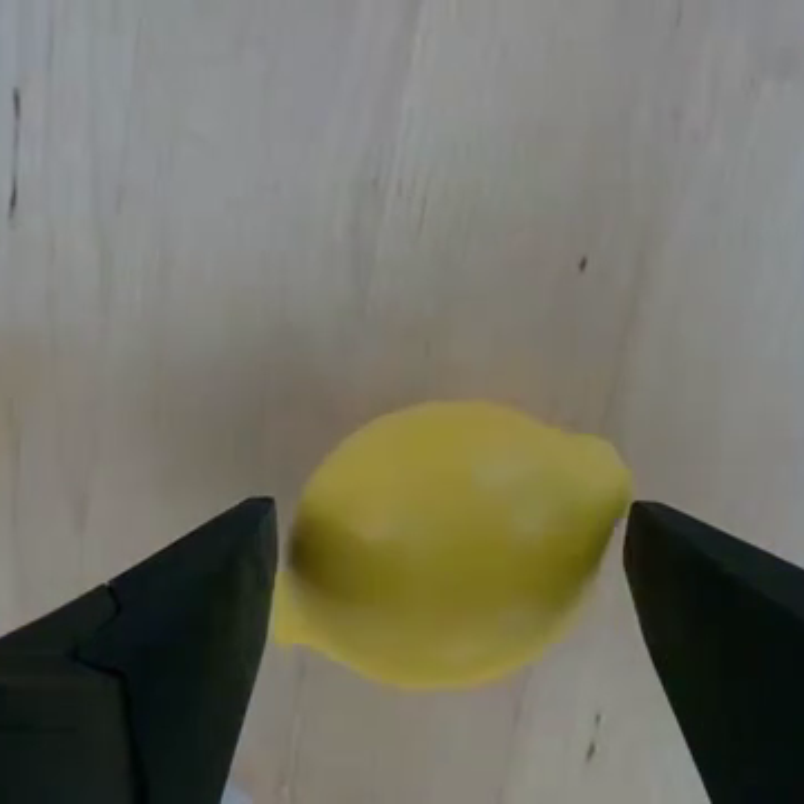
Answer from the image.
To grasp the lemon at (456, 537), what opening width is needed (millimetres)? 45 mm
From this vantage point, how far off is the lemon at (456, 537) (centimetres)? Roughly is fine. 10 cm
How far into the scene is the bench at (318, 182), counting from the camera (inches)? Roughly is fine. 5 in
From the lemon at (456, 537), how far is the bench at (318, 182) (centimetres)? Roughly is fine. 6 cm
